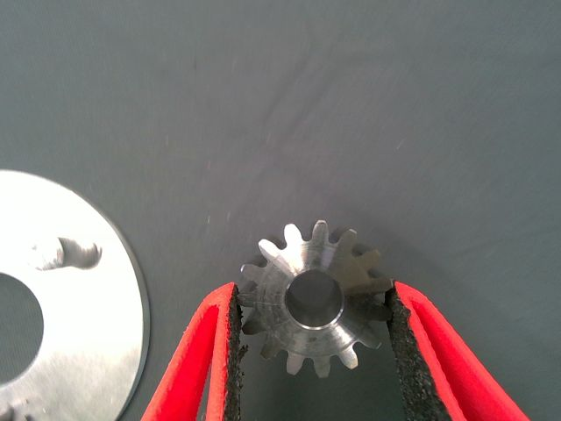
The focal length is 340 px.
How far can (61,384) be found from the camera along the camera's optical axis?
144 millimetres

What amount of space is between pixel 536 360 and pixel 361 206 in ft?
0.344

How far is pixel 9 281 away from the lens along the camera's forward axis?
152 mm

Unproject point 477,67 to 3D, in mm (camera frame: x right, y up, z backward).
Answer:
(93, 71, -160)

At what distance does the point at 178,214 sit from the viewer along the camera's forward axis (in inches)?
6.10

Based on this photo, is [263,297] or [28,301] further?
[28,301]

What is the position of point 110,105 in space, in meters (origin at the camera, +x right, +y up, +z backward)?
(-0.081, 0.053, -0.158)

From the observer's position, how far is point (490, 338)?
0.151 m

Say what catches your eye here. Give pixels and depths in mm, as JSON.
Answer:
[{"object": "disc", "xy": [88, 299], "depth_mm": 146}]

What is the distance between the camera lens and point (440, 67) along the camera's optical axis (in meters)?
0.160

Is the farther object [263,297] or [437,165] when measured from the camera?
[437,165]

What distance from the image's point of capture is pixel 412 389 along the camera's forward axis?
73 mm

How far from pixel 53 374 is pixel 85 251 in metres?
0.058

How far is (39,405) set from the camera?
0.144 m

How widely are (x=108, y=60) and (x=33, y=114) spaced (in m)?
0.043

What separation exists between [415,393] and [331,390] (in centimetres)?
8.8

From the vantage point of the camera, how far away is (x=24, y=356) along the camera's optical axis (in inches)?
5.89
